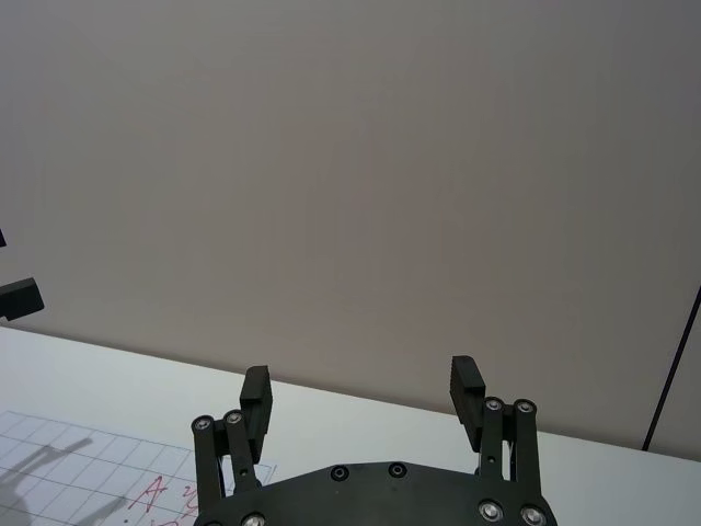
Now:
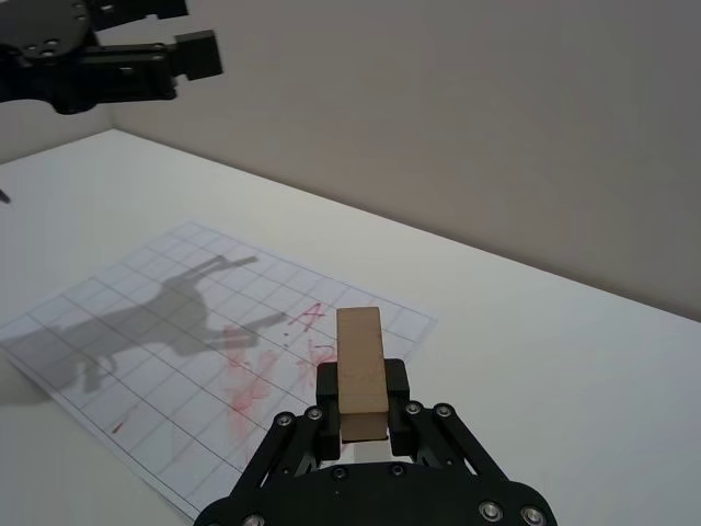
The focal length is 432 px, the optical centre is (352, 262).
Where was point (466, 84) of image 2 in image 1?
[274, 256]
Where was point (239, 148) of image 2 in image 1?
[66, 318]
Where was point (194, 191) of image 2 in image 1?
[12, 373]
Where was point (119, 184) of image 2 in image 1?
out of view
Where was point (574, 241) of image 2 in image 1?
[381, 368]
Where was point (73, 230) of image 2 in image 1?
out of view
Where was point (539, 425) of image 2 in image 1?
out of view
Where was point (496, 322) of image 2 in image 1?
[327, 456]
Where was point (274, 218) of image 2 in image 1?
[108, 390]
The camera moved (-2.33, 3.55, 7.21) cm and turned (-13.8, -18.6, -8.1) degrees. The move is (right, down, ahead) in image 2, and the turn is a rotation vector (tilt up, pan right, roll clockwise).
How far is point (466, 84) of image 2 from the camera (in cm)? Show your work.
Same point in image 1: (274, 256)
Lens distortion: small
Without the rotation = (274, 256) rotated by (13.8, 18.6, 8.1) degrees = (425, 148)
Shift in y = 148 − 84 = 64 px
Pixels from centre = 148 − 262 = -114 px
Depth = (focal length × move down − pixels from centre × move ahead) ÷ shift = (432 × 3.55 − (-114) × 7.21) ÷ 64 = (1533.6 − (-821.94)) ÷ 64 = 2355.54 ÷ 64 = 36.8 cm
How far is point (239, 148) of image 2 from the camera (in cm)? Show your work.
Same point in image 1: (66, 318)
Lens distortion: small
Without the rotation = (66, 318) rotated by (13.8, 18.6, 8.1) degrees = (238, 186)
Shift in y = 186 − 148 = 38 px
Pixels from centre = 186 − 262 = -76 px
Depth = (focal length × move down − pixels from centre × move ahead) ÷ shift = (432 × 3.55 − (-76) × 7.21) ÷ 38 = (1533.6 − (-547.96)) ÷ 38 = 2081.56 ÷ 38 = 54.8 cm
